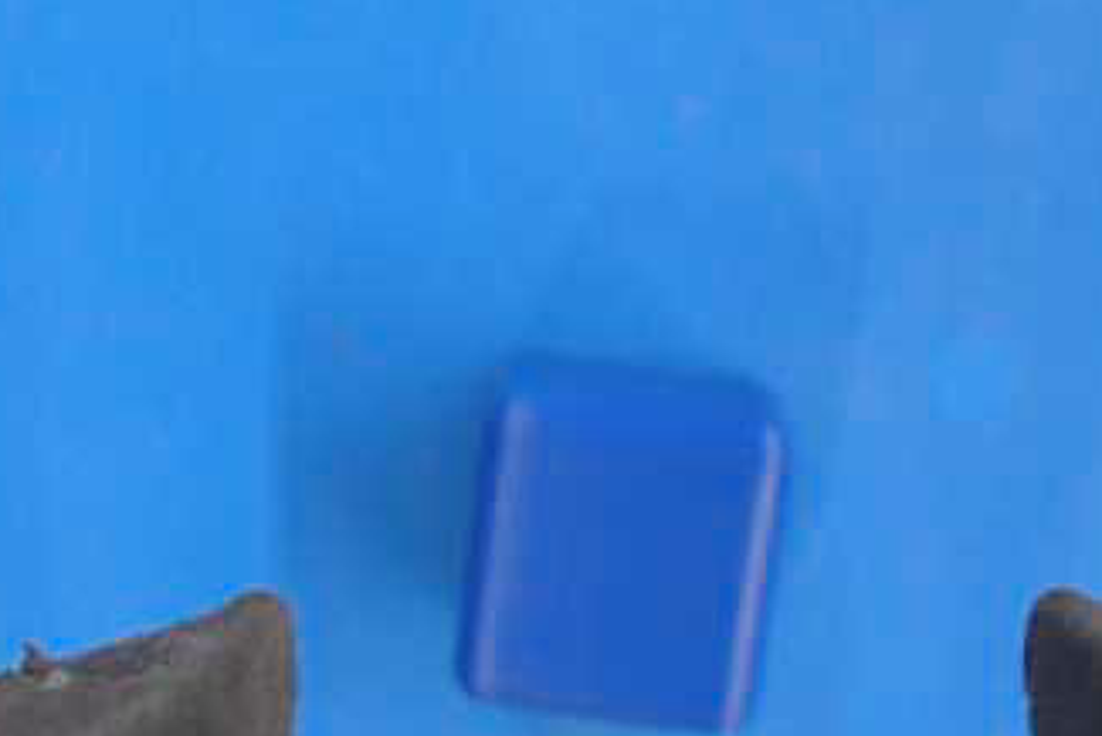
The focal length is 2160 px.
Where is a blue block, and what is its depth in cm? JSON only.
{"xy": [618, 544], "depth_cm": 27.6}
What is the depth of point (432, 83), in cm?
29.5
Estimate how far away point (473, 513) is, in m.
0.280
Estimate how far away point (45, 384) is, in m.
0.302
